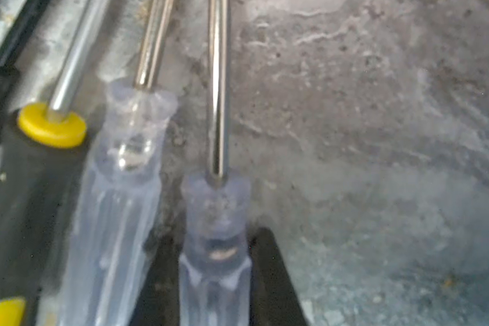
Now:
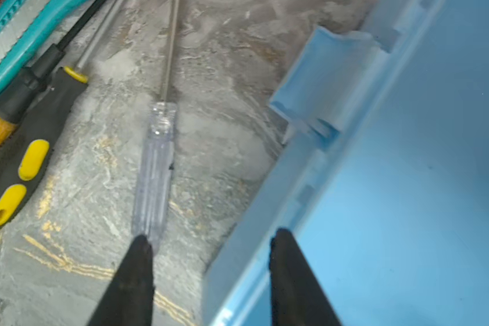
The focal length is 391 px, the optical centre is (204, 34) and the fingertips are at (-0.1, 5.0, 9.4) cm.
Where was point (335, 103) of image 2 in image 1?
out of view
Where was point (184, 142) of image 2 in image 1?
[319, 219]
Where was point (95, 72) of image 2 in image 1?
[102, 103]
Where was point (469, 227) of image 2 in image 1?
out of view
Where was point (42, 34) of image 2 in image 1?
out of view
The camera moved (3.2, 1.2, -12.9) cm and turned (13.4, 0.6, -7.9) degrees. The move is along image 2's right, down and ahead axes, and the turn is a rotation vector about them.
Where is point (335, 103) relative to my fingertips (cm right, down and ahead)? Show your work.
Match in image 1: out of view, so can't triangulate
Estimated depth ≈ 14.4 cm
Right of the camera ≈ 4.9 cm
Down from the camera ≈ 2.4 cm
Offset = (right, down, depth) - fingertips = (4.9, 2.4, 14.4) - (-0.1, 5.0, 9.4) = (5.0, -2.6, 5.0) cm
Is that point where the fingertips would close? no
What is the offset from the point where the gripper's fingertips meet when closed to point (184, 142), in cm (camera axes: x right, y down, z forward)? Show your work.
Match in image 1: (319, 219)
Lens distortion: small
With the camera's turn undone = (319, 219) rotated by (-13.4, -0.6, 7.9) degrees = (295, 364)
Shift in y = 364 - 142 = 222 px
Pixels from centre = 364 - 34 = 330 px
Depth = (focal length · move down - pixels from centre · move ahead) / shift = (391 · 1.2 - 330 · (-12.9)) / 222 = (469.2 - (-4257)) / 222 = 4726.2 / 222 = 21.3 cm
Right of the camera ≈ -1.1 cm
Down from the camera ≈ 5.5 cm
Offset = (right, down, depth) - fingertips = (-1.1, 5.5, 21.3) - (-0.1, 5.0, 9.4) = (-1.0, 0.5, 11.9) cm
Is that point where the fingertips would close? no
